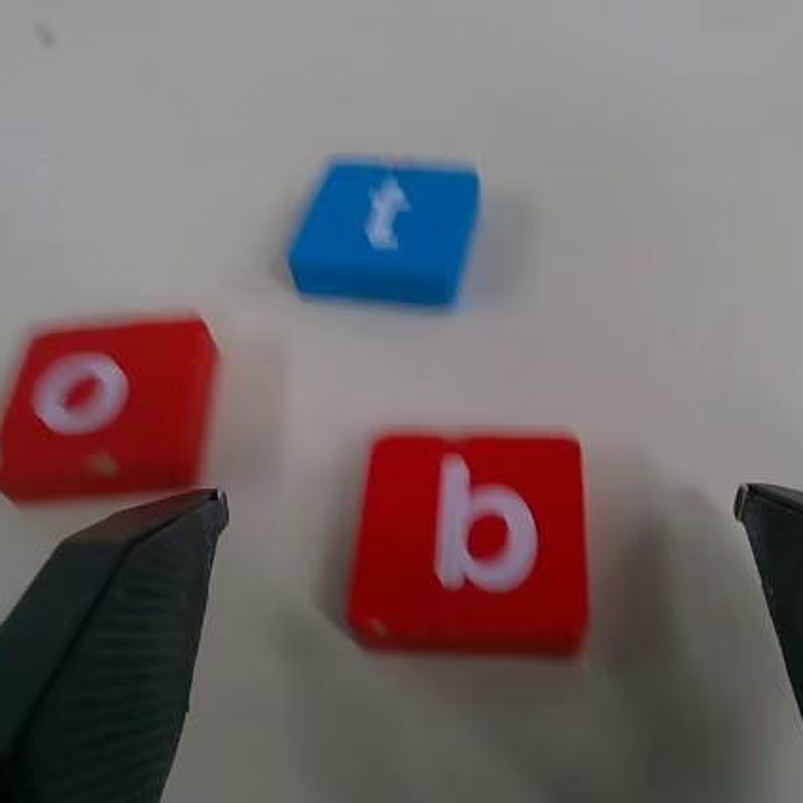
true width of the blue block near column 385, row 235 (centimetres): 3
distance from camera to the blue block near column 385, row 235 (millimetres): 141
